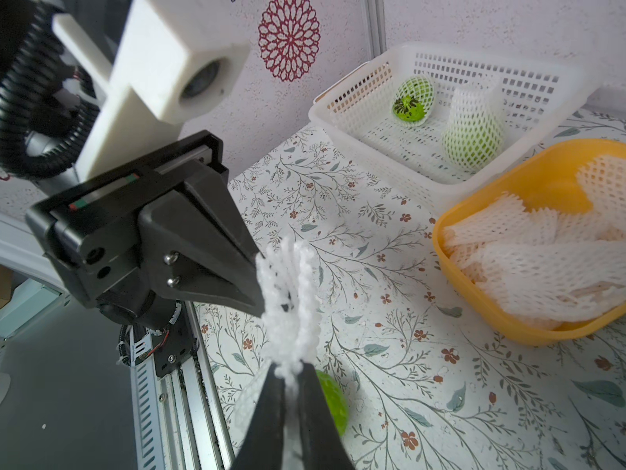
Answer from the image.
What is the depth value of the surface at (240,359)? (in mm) roughly 392 mm
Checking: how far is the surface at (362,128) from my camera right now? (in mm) roughly 596 mm
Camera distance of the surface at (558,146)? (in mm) roughly 357 mm
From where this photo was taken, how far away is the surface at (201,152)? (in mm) roughly 149 mm
